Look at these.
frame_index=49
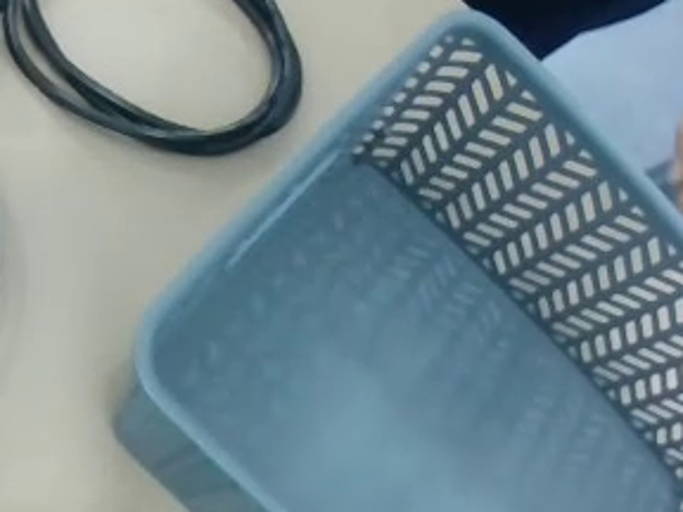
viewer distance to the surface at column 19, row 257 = 0.38 metres.
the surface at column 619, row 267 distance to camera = 0.41 metres.
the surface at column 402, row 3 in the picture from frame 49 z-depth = 0.52 metres.
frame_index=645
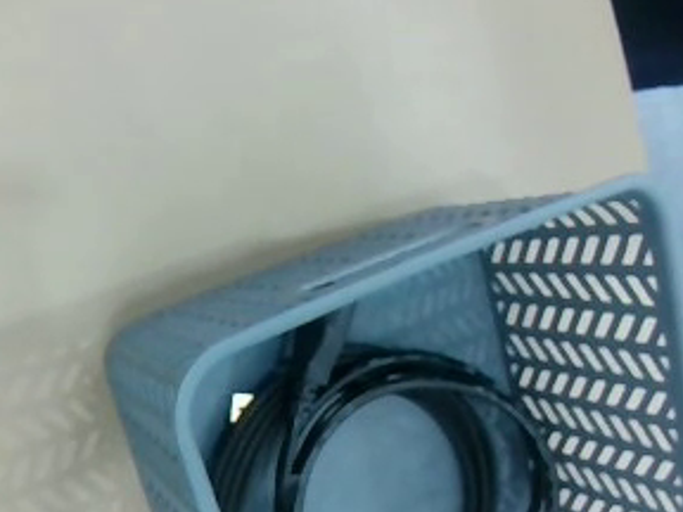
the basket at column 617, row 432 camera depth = 0.40 metres.
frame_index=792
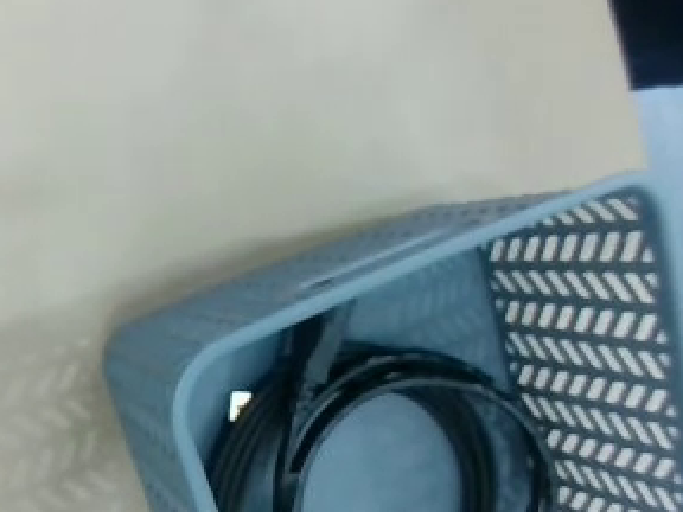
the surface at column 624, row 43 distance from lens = 0.82 metres.
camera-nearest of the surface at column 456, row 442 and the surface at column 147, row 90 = The surface at column 147, row 90.
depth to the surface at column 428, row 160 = 0.43 metres.
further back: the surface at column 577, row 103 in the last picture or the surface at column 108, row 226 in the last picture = The surface at column 577, row 103 in the last picture.
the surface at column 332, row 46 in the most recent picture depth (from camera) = 0.40 metres.
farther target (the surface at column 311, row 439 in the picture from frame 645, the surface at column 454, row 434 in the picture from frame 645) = The surface at column 454, row 434 in the picture from frame 645.
